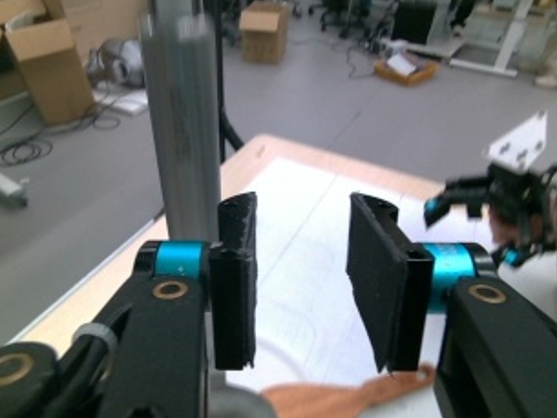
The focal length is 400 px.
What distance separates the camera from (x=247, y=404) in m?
0.260

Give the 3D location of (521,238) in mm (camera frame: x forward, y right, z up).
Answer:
(434, 262, -32)

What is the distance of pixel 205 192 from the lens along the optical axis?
19.2 cm

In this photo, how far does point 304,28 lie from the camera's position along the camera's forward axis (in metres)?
3.771

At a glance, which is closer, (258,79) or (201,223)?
(201,223)

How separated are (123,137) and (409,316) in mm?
2169

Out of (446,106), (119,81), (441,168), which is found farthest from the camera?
(446,106)

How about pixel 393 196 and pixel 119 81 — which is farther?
pixel 119 81

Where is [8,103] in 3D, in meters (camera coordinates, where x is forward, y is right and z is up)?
(2.285, -1.609, 0.630)

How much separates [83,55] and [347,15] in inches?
93.32

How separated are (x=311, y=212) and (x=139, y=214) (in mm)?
1107

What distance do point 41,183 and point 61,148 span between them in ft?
0.967

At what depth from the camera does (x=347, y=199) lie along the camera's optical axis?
70.1 centimetres

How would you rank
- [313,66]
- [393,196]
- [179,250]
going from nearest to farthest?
[179,250]
[393,196]
[313,66]

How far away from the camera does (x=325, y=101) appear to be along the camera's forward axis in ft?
8.191

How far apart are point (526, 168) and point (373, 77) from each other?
2.654 metres

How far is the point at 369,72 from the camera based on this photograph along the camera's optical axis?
9.713ft

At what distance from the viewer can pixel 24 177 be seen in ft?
5.650

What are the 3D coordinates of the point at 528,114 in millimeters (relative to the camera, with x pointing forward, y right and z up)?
(2525, 1569, 597)

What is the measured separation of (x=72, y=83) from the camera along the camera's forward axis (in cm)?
204.1

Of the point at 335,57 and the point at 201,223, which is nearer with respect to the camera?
the point at 201,223

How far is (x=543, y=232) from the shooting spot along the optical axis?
1.421 feet
